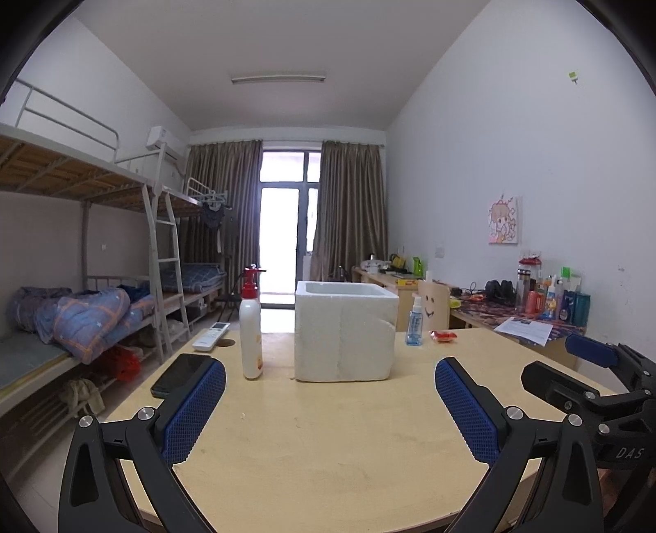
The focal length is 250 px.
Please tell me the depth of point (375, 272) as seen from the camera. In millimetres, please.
about 2943 mm

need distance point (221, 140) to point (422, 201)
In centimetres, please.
about 336.9 cm

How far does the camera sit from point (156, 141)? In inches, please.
about 89.8 in

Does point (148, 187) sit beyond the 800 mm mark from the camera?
yes

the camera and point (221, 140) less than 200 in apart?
yes

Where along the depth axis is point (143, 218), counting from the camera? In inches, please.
about 101.5 in

